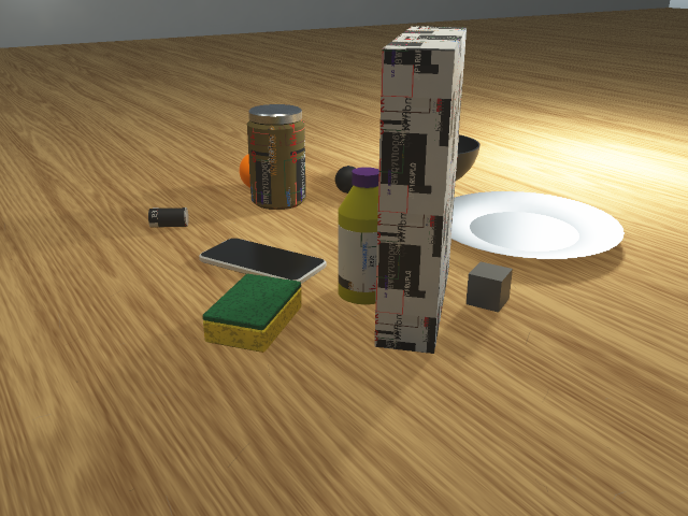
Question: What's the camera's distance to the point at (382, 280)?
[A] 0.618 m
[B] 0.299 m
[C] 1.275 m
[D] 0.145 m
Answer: [A]

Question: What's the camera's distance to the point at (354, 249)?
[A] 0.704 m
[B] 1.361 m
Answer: [A]

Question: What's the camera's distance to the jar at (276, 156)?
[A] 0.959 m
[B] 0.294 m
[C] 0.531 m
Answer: [A]

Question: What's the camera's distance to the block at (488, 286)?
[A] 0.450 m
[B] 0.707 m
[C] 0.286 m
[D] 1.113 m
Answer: [B]

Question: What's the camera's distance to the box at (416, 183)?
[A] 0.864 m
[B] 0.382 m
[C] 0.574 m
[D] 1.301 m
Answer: [C]

